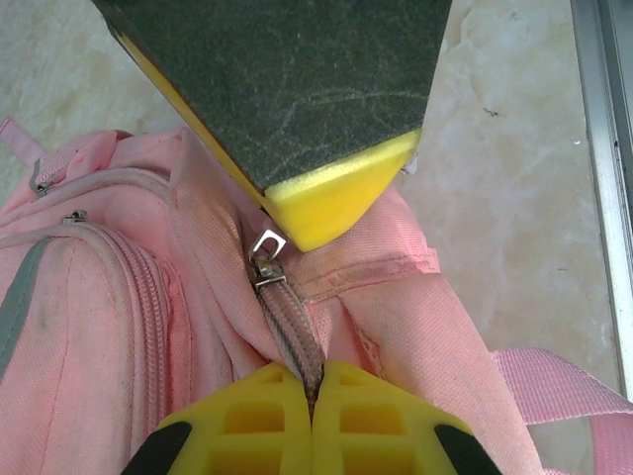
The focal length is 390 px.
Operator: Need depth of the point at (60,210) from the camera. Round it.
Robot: about 14 centimetres
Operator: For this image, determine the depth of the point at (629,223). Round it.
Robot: about 20 centimetres
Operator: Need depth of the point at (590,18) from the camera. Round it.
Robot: about 24 centimetres
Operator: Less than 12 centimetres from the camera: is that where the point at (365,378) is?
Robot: yes
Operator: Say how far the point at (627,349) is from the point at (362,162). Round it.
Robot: about 20 centimetres
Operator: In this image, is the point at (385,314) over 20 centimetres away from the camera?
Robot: no
